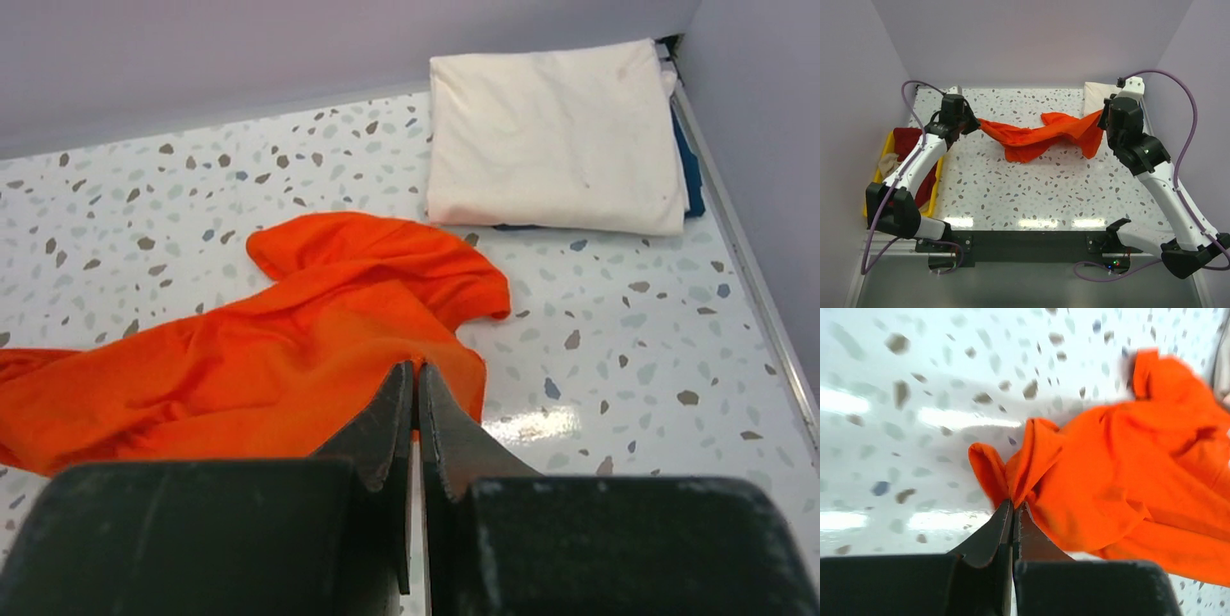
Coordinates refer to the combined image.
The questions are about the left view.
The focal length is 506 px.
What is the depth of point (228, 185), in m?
0.574
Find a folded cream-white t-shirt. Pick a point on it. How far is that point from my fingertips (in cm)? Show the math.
Where the fingertips would meet: at (415, 376), depth ≈ 14.9 cm
Folded cream-white t-shirt: at (551, 135), depth ≈ 50.5 cm
Forward = object depth - fingertip depth = 50.5 - 14.9 = 35.6 cm
Right of the fingertips ≈ 13.3 cm
Down from the fingertips ≈ -19.9 cm
Straight-line distance = sqrt(forward^2 + right^2 + down^2) = sqrt(35.6^2 + 13.3^2 + (-19.9)^2) = 42.9 cm
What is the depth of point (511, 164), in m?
0.495
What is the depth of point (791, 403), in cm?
45.1
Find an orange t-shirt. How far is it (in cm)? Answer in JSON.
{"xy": [283, 348], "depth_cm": 46.4}
